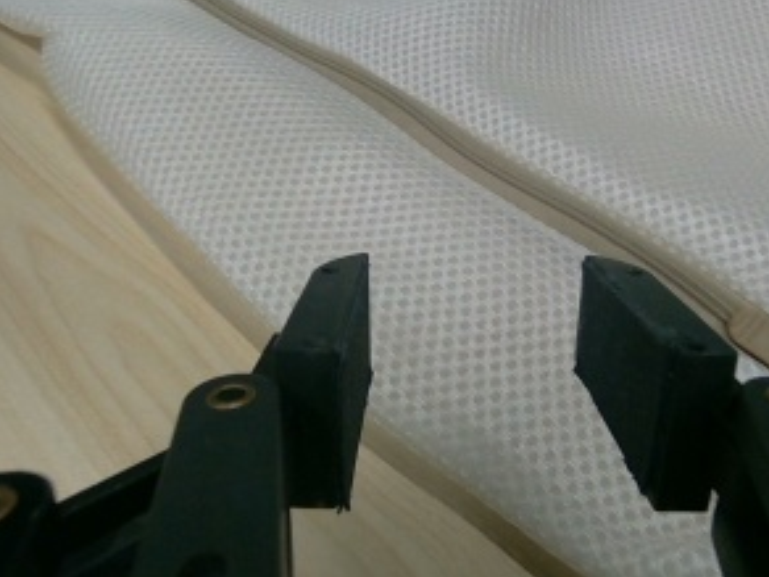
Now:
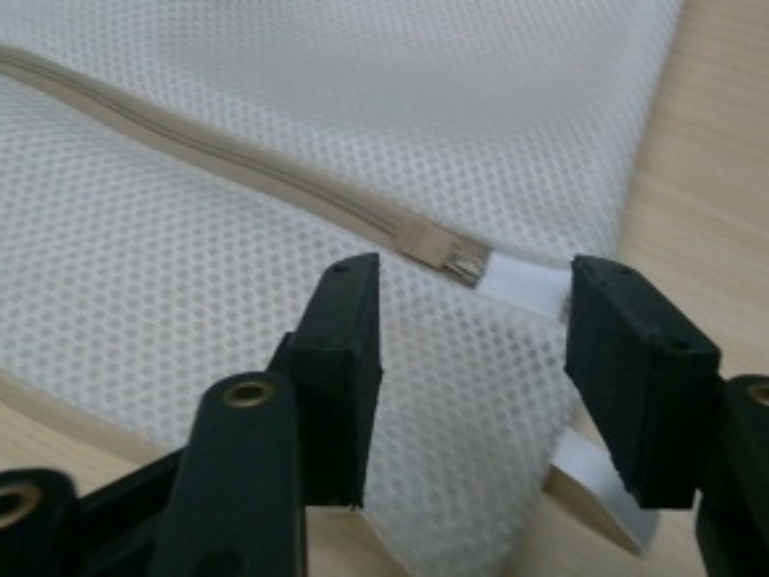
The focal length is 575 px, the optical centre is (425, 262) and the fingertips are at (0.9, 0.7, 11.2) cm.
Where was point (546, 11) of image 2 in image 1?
out of view
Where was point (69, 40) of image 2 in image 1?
[391, 55]
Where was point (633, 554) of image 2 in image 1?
out of view
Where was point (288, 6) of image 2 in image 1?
[598, 49]
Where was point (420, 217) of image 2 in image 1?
[755, 307]
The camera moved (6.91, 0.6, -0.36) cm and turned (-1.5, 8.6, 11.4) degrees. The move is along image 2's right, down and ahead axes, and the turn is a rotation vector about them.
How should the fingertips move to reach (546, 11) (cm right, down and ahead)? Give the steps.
In image 1: out of view, so can't triangulate
Estimated depth: about 23.0 cm
Right of the camera = (x - centre x) * depth / focal length = (546 - 425) * 23.0 / 575 = 4.8 cm
Down from the camera = (y - centre y) * depth / focal length = (11 - 262) * 23.0 / 575 = -10.0 cm
From the fingertips = (right, down, depth) - fingertips = (4.8, -10.0, 23.0) - (0.9, 0.7, 11.2) = (3.9, -10.7, 11.8) cm
Between the fingers? no
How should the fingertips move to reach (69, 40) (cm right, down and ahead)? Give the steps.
In image 1: (391, 55)
Lens distortion: small
Corrected for the turn = (391, 55) rotated by (1.5, -8.6, -11.4) degrees = (259, 52)
Disparity in x = 259 - 69 = 190 px
Pixels from centre = 259 - 425 = -166 px
Depth = (focal length * move right - pixels from centre * move ahead) / disparity = (575 * 6.91 - (-166) * (-0.36)) / 190 = (3973.25 - 59.76) / 190 = 3913.49 / 190 = 20.6 cm
Right of the camera: about -12.9 cm
Down from the camera: about -8.0 cm
From the fingertips = (right, down, depth) - fingertips = (-12.9, -8.0, 20.6) - (0.9, 0.7, 11.2) = (-13.8, -8.7, 9.4) cm
Between the fingers? no
